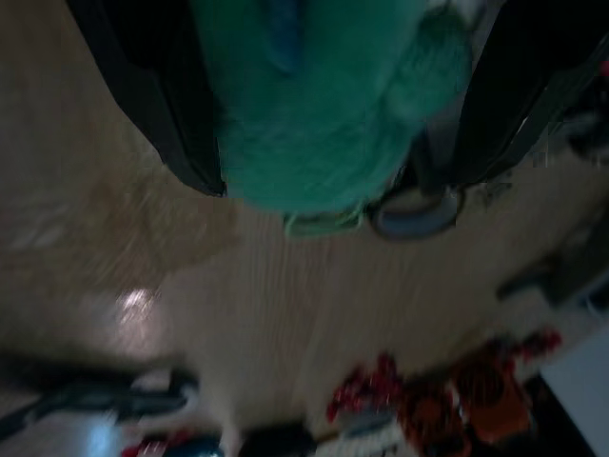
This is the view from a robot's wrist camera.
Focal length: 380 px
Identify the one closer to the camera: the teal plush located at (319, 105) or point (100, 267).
The teal plush located at (319, 105).

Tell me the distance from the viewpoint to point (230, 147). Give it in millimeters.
100mm.

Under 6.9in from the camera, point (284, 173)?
Yes.

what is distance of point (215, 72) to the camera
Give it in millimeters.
85mm.

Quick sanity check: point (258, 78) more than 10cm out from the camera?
No.

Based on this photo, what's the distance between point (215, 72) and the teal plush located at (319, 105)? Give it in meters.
0.025m.

